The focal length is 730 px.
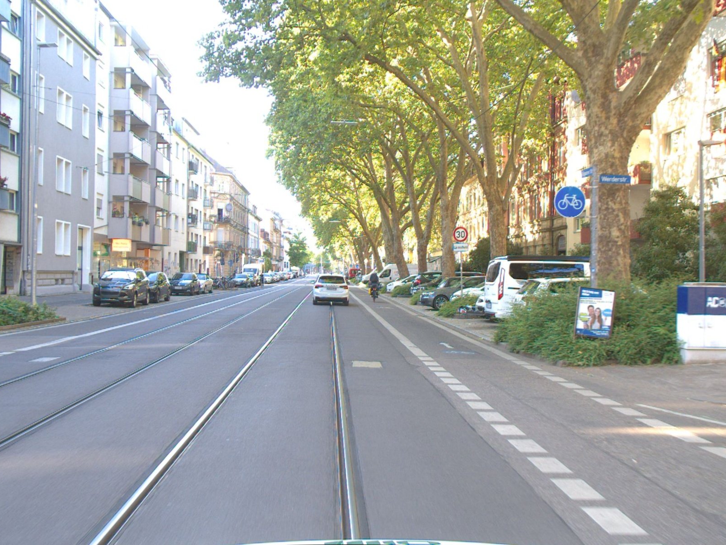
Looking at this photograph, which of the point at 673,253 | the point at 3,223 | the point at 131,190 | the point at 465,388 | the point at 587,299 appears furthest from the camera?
the point at 131,190

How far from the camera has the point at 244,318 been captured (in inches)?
917

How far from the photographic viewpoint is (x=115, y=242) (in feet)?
165

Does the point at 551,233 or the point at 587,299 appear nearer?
the point at 587,299

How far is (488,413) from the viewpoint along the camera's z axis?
323 inches

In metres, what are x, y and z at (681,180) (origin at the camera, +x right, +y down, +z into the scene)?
(15.42, -4.27, 35.87)

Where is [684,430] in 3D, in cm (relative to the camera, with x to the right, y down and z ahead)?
(332, 155, 766)

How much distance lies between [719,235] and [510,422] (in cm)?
2082

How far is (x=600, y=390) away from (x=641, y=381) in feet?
5.52

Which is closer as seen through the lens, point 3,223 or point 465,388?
point 465,388

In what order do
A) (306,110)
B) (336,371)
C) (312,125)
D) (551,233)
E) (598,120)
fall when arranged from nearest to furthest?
(336,371)
(598,120)
(306,110)
(312,125)
(551,233)

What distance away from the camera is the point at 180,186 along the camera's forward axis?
237ft

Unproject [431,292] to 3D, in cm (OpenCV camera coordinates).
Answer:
(303, 85, 3267)

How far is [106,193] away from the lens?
48.9 metres

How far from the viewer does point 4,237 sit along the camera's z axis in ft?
110

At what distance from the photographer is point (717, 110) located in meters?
33.0

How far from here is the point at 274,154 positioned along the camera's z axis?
70.4 meters

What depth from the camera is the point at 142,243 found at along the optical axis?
187 ft

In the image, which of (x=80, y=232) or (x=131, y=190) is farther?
(x=131, y=190)

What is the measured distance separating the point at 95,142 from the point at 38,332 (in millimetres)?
30226

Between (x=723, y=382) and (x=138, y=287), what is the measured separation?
2655 centimetres

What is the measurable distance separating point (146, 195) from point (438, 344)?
137ft

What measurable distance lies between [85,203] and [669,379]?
129ft
